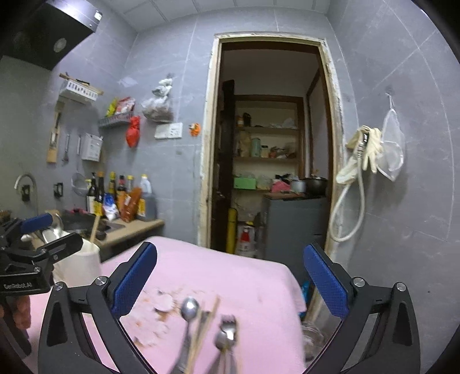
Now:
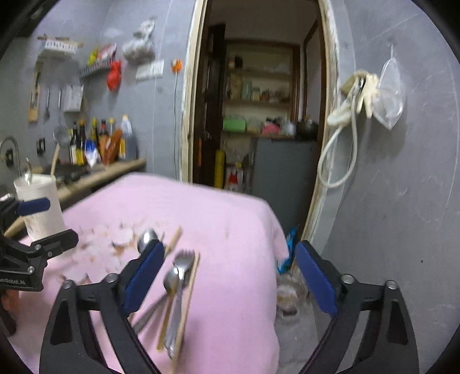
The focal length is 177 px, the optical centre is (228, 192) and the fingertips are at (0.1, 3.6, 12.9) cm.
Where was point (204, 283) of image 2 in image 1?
[248, 340]
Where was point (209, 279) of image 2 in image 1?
[252, 337]
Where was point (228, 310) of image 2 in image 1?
[271, 358]
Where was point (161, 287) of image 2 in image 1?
[213, 347]
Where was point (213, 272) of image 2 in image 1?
[254, 330]
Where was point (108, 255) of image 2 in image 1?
[153, 320]
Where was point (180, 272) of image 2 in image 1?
[228, 334]
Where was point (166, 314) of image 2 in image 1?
[223, 367]
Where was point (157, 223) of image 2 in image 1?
[195, 291]
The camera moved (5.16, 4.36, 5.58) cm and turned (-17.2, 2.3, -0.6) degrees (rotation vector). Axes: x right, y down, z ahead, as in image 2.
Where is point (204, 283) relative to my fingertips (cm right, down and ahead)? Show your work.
Match in image 1: (248, 340)
Lens distortion: too large to triangulate
Depth by eye ~ 20.4 cm
Right of the camera ~ -3.0 cm
Down from the camera ~ 11.7 cm
Offset = (right, down, depth) - fingertips = (-3.0, 11.7, 20.4) - (0.1, 3.6, 12.9) = (-3.1, 8.1, 7.5) cm
Between the fingers? no
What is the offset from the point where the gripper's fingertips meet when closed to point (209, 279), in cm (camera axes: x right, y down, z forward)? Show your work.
Match in image 1: (252, 337)
Lens distortion: too large to triangulate
Depth by eye ~ 21.1 cm
Right of the camera ~ -2.4 cm
Down from the camera ~ 11.5 cm
Offset = (right, down, depth) - fingertips = (-2.4, 11.5, 21.1) - (0.1, 3.6, 12.9) = (-2.5, 7.9, 8.2) cm
Between the fingers? no
